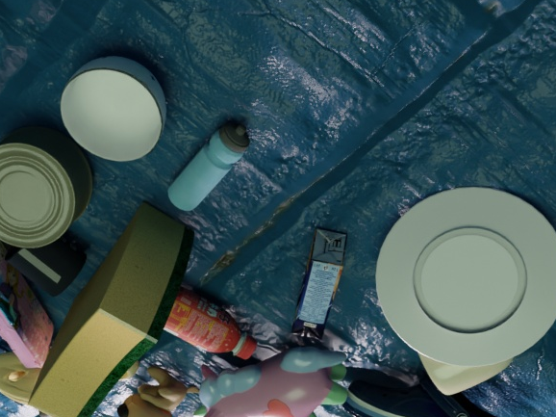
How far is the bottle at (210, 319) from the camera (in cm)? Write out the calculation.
Edge pixels: (172, 306), (254, 351)
True span ≈ 12.5 cm
Apparent span = √((254 − 172)² + (351 − 306)²) = 94 px
Focal length ≈ 880 px
Depth = focal length × true span / apparent span = 880 × 12.5 / 94 = 117.0 cm
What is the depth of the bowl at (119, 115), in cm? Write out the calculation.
Edge pixels: (60, 109), (166, 109)
True span ≈ 11.4 cm
Apparent span = 166 − 60 = 106 px
Depth = focal length × true span / apparent span = 880 × 11.4 / 106 = 94.6 cm
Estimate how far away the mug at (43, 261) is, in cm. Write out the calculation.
Edge pixels: (16, 250), (62, 292)
True span ≈ 8.0 cm
Apparent span = √((62 − 16)² + (292 − 250)²) = 62 px
Depth = focal length × true span / apparent span = 880 × 8.0 / 62 = 113.5 cm
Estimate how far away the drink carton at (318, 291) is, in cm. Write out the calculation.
Edge pixels: (332, 230), (306, 342)
True span ≈ 14.1 cm
Apparent span = √((332 − 306)² + (342 − 230)²) = 115 px
Depth = focal length × true span / apparent span = 880 × 14.1 / 115 = 107.9 cm
